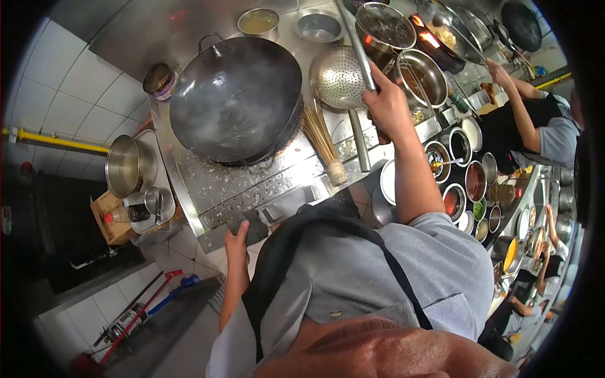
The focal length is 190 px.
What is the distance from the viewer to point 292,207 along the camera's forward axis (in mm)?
639

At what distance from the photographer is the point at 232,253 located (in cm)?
45.2

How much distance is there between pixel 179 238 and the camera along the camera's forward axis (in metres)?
1.321

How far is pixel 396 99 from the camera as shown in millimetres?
276

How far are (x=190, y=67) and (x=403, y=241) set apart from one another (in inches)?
29.62

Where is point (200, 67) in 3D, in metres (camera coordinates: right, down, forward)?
(-0.320, -0.381, 0.522)

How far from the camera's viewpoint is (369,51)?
0.647 meters

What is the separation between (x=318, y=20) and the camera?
771 millimetres

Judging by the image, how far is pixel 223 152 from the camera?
0.545 meters

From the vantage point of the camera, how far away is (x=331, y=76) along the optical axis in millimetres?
647

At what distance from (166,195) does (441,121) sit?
1.260 meters

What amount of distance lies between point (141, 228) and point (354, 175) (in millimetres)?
973

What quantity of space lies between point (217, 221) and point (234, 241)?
27.3 centimetres

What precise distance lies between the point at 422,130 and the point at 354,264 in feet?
2.432

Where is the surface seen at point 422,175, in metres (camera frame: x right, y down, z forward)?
(0.230, -0.008, 0.292)

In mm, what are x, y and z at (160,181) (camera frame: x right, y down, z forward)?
(-594, 10, 708)

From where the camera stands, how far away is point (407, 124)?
11.15 inches
